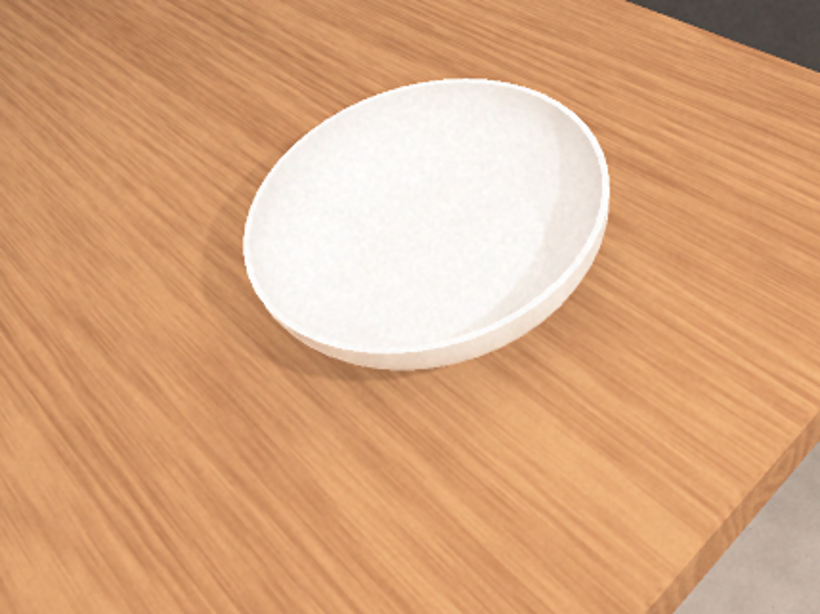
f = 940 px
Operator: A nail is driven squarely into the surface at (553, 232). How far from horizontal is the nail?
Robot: About 63 deg.
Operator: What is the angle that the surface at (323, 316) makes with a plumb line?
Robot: About 56 deg.
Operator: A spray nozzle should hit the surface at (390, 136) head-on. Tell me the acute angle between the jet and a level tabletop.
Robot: About 38 deg.
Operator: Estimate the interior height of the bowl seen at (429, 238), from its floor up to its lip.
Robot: About 3.5 cm.
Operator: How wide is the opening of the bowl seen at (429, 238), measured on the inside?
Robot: About 15.0 cm.
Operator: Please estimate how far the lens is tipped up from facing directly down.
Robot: About 40 deg.
